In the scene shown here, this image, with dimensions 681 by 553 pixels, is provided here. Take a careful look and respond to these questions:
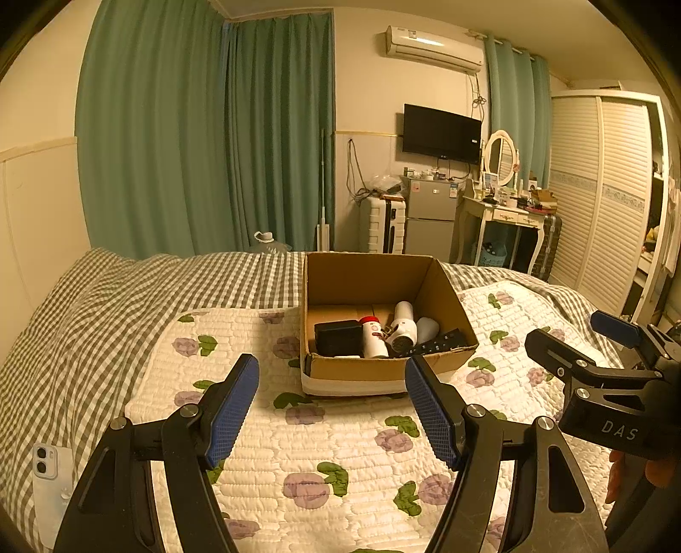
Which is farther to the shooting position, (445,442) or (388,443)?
(388,443)

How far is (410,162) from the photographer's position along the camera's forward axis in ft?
6.317

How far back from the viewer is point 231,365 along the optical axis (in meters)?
0.344

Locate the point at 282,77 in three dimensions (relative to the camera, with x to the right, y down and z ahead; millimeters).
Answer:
(-403, -1810, 1633)

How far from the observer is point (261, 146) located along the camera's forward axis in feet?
6.311

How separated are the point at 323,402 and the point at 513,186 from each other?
2555mm

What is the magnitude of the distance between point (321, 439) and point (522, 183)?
269.9cm

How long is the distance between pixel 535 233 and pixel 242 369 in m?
2.565

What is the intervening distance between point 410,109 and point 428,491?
7.468 ft

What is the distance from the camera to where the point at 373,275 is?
426mm

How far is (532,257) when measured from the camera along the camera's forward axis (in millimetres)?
1823

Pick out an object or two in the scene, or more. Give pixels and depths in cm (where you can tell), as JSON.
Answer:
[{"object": "red cap", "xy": [370, 319], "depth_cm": 39.6}, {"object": "black remote", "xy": [439, 343], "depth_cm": 32.3}, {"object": "open cardboard box", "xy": [375, 370], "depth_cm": 27.2}, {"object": "white hair dryer", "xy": [402, 326], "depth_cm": 36.7}, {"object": "black box", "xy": [339, 338], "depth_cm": 35.7}, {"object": "white phone", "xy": [49, 481]}]

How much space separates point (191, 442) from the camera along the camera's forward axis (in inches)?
2.38

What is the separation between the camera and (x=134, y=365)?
0.918ft

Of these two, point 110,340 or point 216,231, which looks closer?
point 110,340

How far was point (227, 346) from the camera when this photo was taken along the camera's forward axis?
370 mm

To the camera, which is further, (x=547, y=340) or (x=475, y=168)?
(x=475, y=168)

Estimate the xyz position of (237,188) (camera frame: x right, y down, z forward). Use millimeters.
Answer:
(-802, -890, 2030)
